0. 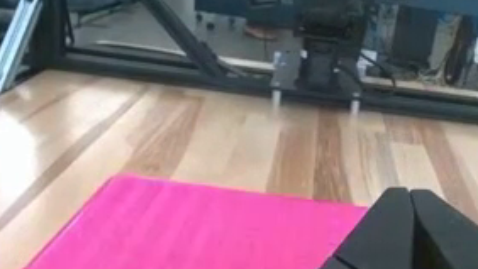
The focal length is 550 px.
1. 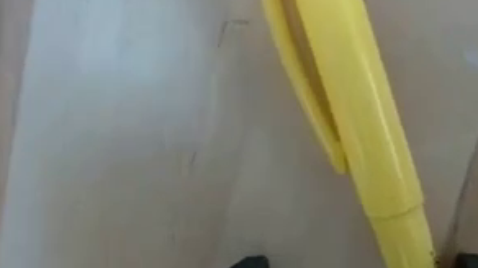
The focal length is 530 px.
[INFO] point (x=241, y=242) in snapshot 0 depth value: 32.1cm.
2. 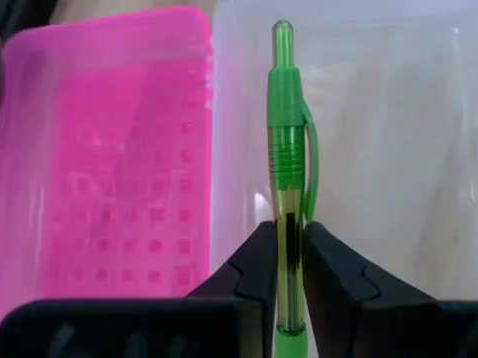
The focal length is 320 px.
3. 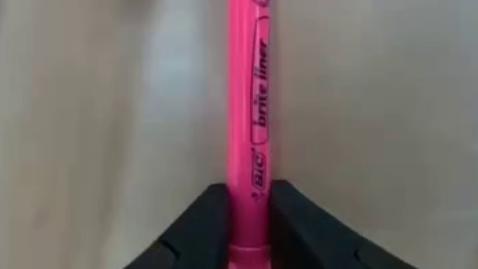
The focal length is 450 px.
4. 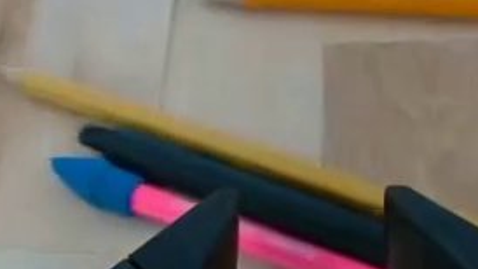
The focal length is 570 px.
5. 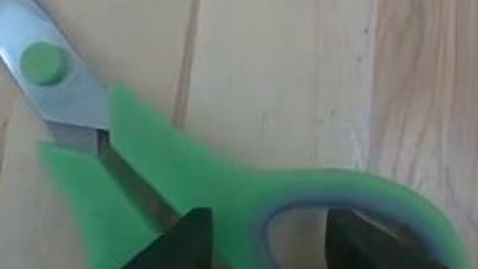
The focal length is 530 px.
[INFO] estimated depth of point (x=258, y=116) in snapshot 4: 14.6cm.
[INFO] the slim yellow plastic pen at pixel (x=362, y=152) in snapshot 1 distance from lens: 8.8cm.
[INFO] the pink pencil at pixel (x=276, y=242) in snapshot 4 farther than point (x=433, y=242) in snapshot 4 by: 4.7cm.
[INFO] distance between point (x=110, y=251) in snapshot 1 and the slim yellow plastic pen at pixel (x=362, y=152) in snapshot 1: 5.1cm.
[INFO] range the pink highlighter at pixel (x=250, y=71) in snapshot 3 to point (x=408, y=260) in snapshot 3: 5.3cm.
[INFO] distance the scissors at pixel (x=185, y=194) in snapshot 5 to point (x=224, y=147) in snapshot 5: 1.6cm.
